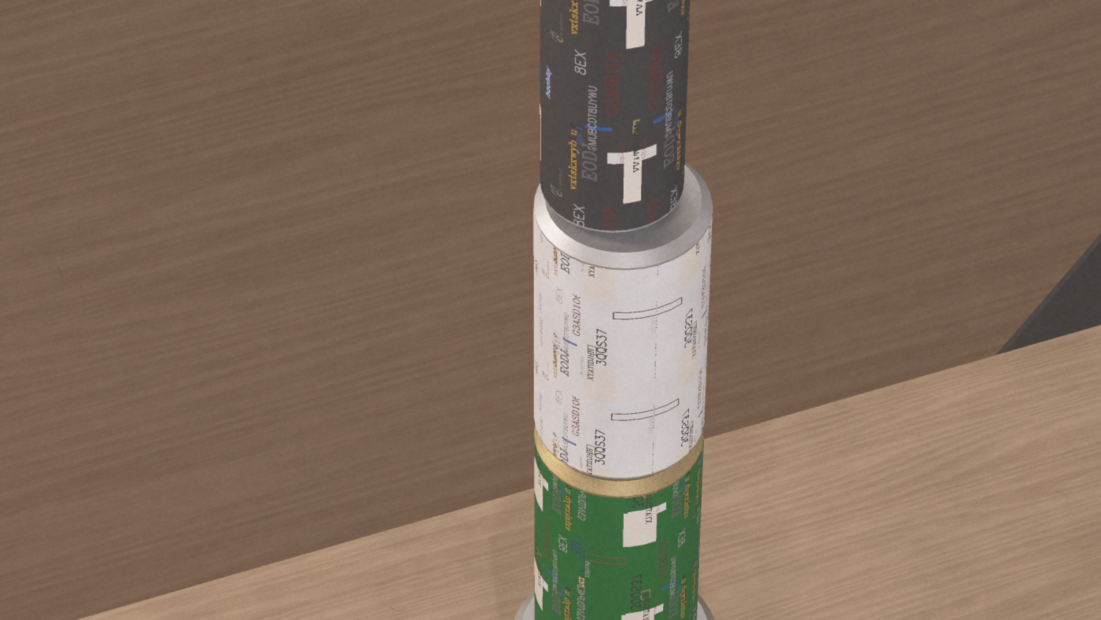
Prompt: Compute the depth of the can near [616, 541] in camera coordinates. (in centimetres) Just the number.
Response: 170

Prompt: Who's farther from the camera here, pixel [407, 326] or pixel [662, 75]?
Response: pixel [407, 326]

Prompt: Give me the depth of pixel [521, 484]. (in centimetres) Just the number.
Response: 306

